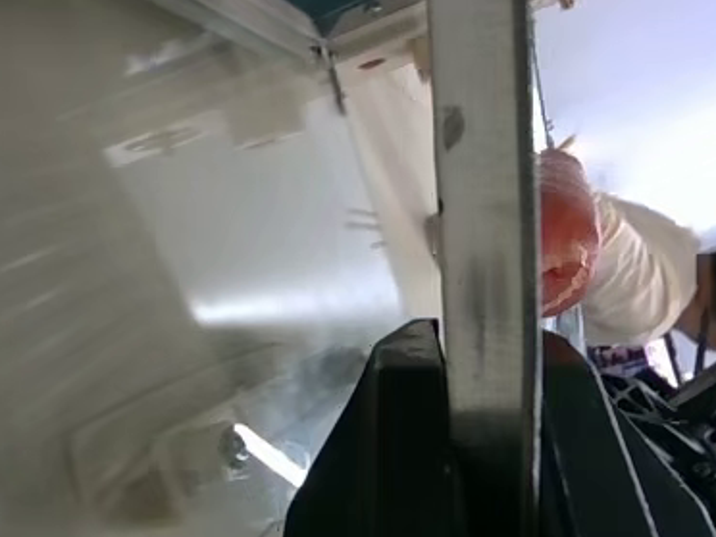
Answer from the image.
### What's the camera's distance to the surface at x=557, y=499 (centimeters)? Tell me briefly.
From the lens, the surface at x=557, y=499 is about 6.2 centimeters away.

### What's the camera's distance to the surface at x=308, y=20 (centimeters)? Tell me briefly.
From the lens, the surface at x=308, y=20 is about 35.0 centimeters away.

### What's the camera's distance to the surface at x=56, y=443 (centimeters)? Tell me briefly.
From the lens, the surface at x=56, y=443 is about 15.1 centimeters away.

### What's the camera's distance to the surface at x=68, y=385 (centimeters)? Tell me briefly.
From the lens, the surface at x=68, y=385 is about 15.8 centimeters away.

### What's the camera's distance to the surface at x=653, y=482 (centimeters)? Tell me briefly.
From the lens, the surface at x=653, y=482 is about 6.5 centimeters away.

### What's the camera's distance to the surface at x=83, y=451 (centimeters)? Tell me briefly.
From the lens, the surface at x=83, y=451 is about 15.7 centimeters away.

